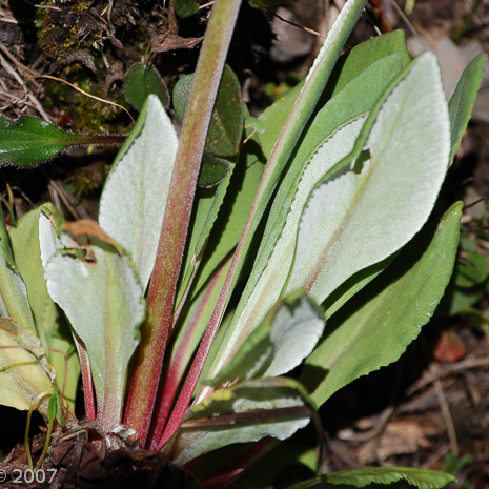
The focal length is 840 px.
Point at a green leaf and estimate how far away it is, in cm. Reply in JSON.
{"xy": [301, 187], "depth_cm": 25.7}
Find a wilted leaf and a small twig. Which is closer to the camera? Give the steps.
Wilted leaf: at (42, 301), depth ≈ 27.9 cm
Small twig: at (470, 366), depth ≈ 34.8 cm
Depths: 27.9 < 34.8
Closer to the camera: wilted leaf
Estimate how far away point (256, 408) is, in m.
0.236
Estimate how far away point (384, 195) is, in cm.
24.1
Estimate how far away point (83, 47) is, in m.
0.284
